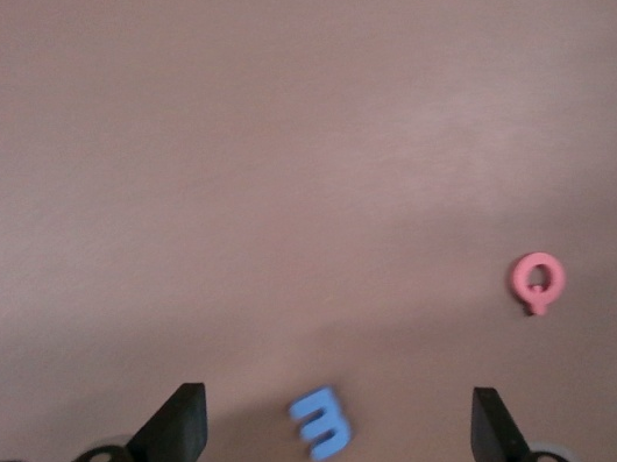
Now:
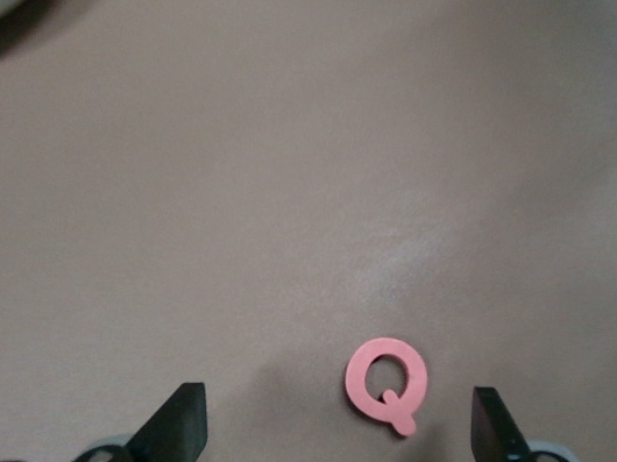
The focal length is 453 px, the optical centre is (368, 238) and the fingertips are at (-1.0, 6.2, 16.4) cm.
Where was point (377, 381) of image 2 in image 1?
[531, 279]
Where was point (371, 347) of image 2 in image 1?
[531, 258]
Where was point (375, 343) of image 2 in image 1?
[534, 256]
